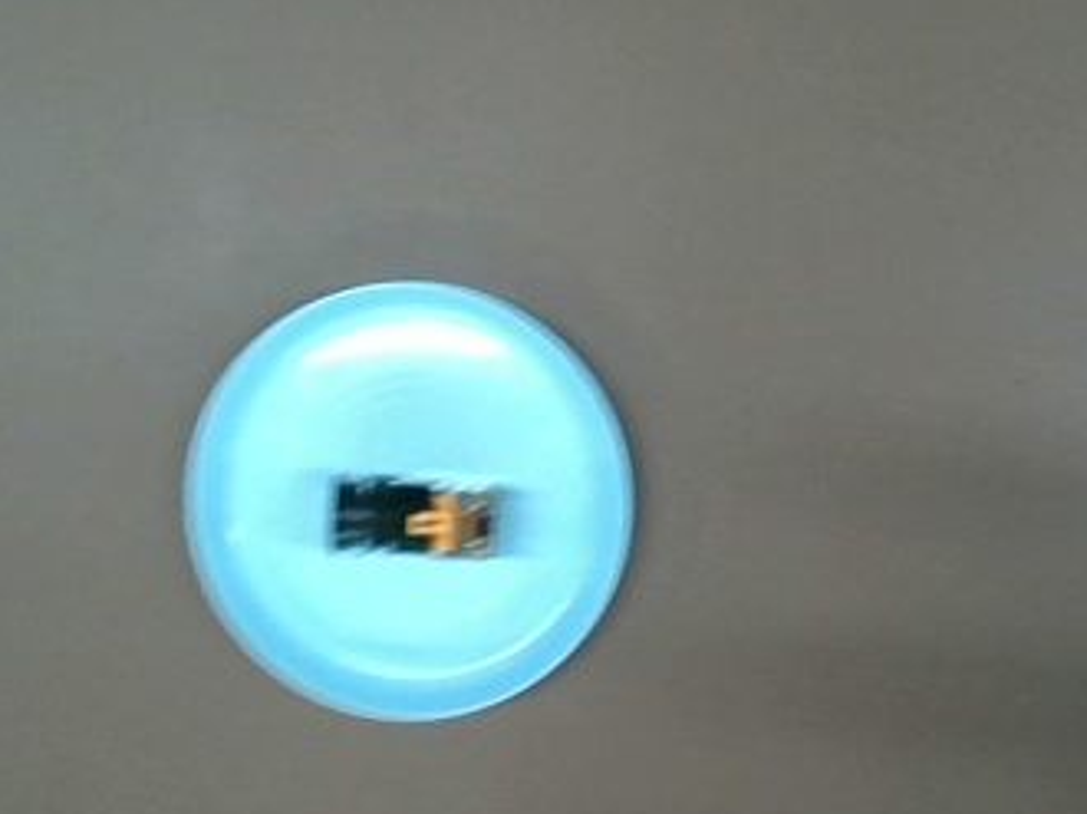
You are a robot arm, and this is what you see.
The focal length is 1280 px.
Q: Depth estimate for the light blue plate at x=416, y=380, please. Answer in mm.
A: Roughly 543 millimetres from the viewpoint.
